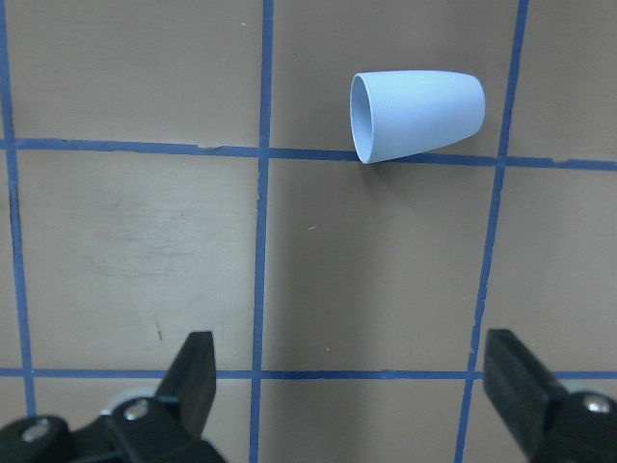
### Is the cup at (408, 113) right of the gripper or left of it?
right

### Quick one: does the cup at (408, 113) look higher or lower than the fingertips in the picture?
higher

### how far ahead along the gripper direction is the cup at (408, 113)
about 23.7 cm

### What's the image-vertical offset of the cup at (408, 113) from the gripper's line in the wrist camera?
8.8 cm up

